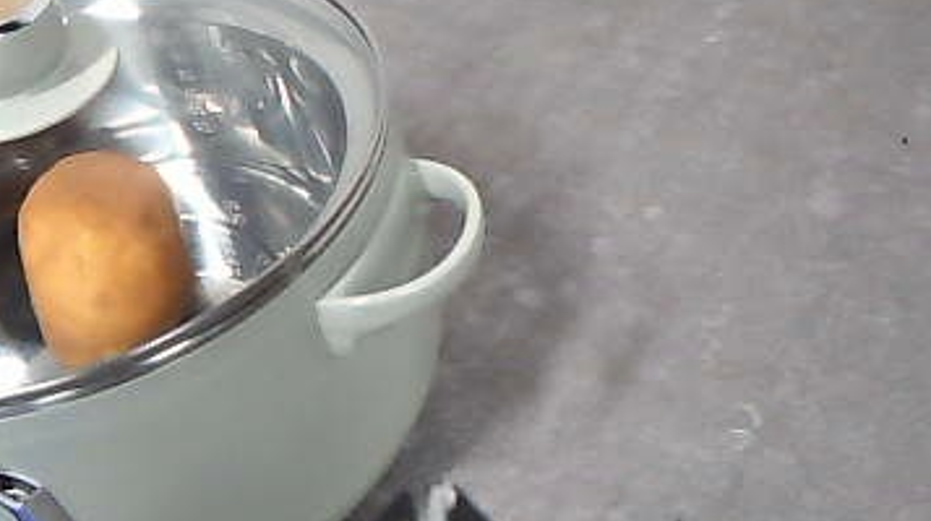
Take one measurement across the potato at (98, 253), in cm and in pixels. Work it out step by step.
Physical span ~ 5.6 cm
Opposite edges: (26, 278), (177, 227)
Span in the image = sqrt((177 - 26)**2 + (278 - 227)**2) = 159 px
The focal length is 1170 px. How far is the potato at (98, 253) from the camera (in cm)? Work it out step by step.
Distance = focal length * physical span / span in the image = 1170 * 5.6 / 159 = 41.2 cm
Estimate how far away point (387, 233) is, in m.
0.377
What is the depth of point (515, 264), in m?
0.526
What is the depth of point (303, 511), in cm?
39.4
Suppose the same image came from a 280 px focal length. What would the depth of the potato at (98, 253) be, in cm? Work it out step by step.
Distance = focal length * physical span / span in the image = 280 * 5.6 / 159 = 9.9 cm
